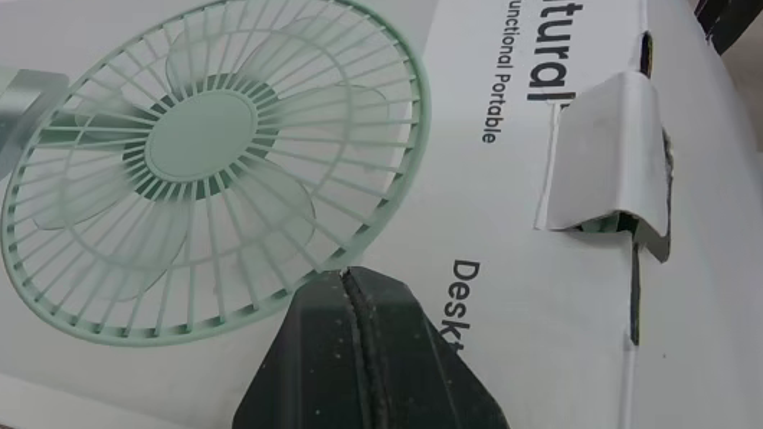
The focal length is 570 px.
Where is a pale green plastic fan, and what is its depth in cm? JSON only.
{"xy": [232, 156], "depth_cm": 13.1}
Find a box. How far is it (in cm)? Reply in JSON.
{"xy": [578, 231], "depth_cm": 9.9}
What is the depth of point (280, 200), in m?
0.120
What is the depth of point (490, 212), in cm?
10.6
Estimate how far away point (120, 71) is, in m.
0.160
